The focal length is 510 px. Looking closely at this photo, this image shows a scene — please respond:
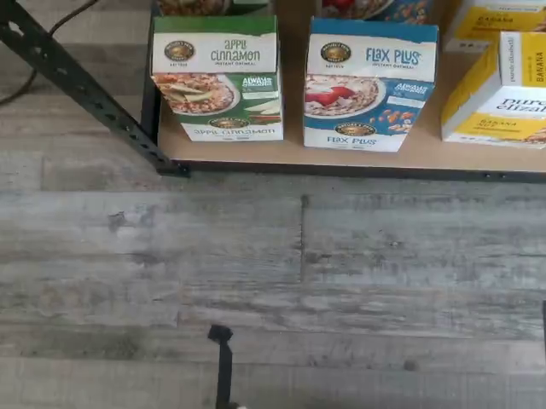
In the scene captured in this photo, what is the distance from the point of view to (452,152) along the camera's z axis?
0.689 meters

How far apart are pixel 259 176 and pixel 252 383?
30.1 centimetres

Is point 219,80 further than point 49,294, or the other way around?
point 49,294

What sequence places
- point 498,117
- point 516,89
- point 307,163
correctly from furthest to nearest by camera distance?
point 307,163 → point 498,117 → point 516,89

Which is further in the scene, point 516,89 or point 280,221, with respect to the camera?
point 280,221

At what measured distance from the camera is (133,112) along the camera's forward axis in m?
0.803

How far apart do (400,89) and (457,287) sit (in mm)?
347

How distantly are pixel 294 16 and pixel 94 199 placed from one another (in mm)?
400

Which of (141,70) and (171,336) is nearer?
(171,336)

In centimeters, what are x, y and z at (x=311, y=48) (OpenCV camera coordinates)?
(3.1, -16.0, 50.2)

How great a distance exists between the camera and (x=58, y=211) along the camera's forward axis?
2.576ft

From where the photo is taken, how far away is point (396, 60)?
0.495 m

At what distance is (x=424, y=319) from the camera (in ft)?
2.402

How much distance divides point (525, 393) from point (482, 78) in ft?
1.454

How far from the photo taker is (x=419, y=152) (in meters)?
0.691

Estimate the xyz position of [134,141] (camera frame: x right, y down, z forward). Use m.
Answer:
(-0.169, -0.084, 0.597)

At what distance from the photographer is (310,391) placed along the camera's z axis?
72.8 cm

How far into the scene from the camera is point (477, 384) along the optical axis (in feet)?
2.353

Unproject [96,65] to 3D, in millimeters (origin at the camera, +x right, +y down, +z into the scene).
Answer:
(-288, -234, 815)

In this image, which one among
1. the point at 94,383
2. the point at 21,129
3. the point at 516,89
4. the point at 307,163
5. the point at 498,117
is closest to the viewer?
the point at 516,89

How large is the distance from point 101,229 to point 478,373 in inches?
22.92

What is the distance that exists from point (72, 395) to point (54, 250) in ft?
0.696

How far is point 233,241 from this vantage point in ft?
2.503
